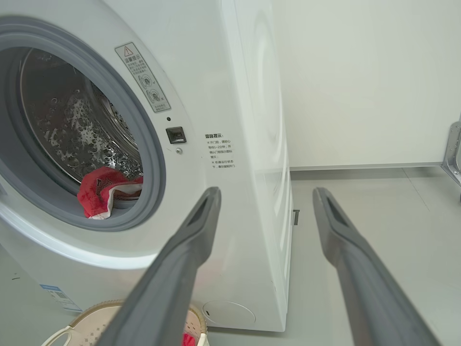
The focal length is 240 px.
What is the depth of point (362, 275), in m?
0.063
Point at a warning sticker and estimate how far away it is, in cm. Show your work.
Location: (220, 147)
Edge pixels: (218, 133), (222, 168)
Apparent span = √((222 - 218)² + (168 - 133)²) = 35 px
Physical span ≈ 3.9 cm
Depth = focal length · physical span / apparent span = 240 · 3.9 / 35 = 26.7 cm
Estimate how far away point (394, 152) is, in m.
0.803
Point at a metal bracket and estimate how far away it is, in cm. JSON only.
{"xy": [451, 166], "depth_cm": 77.0}
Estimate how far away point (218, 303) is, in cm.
41.2
